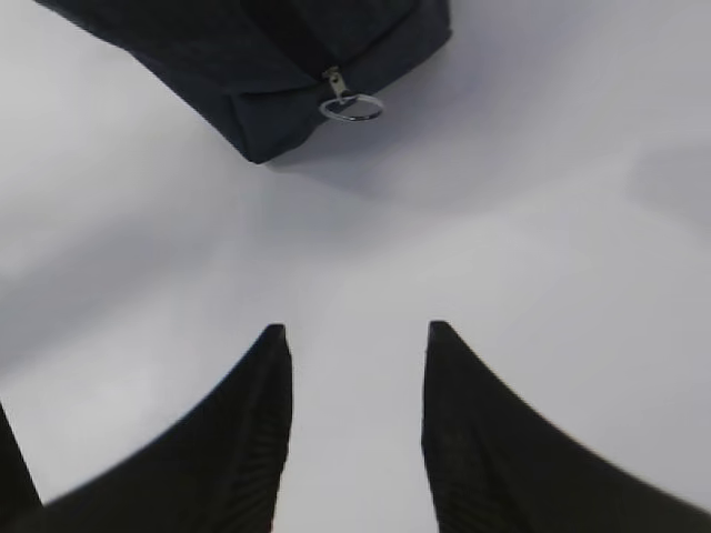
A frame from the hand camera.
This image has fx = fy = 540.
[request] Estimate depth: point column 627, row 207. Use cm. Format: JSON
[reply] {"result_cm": 29.0}
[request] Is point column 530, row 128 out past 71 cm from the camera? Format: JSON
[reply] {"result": false}
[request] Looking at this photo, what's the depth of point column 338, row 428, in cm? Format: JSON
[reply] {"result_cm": 30.6}
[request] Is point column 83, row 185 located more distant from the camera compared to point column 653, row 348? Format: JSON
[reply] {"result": true}
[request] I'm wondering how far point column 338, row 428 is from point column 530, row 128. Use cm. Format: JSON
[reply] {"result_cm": 19.6}
